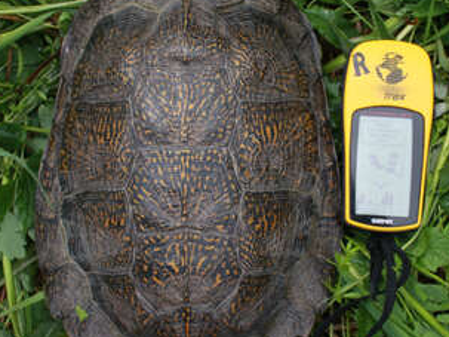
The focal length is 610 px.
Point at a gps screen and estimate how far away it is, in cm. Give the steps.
Location: (384, 165)
Edge pixels: (381, 216), (386, 116)
Size in pixels = √((386 − 381)² + (216 − 116)²) = 100 px
Actual size ≈ 5.8 cm
Distance = focal length × actual size ÷ size in pixels = 610 × 5.8 ÷ 100 = 35.4 cm
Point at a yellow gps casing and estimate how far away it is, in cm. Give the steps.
Location: (390, 98)
Edge pixels: (386, 230), (390, 40)
Size in pixels = √((390 − 386)² + (230 − 40)²) = 190 px
Actual size ≈ 11.0 cm
Distance = focal length × actual size ÷ size in pixels = 610 × 11.0 ÷ 190 = 35.3 cm
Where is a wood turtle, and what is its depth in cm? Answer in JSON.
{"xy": [187, 175], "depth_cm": 30.6}
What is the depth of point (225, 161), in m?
0.31
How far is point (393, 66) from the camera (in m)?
0.35
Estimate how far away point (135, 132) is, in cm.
31.5
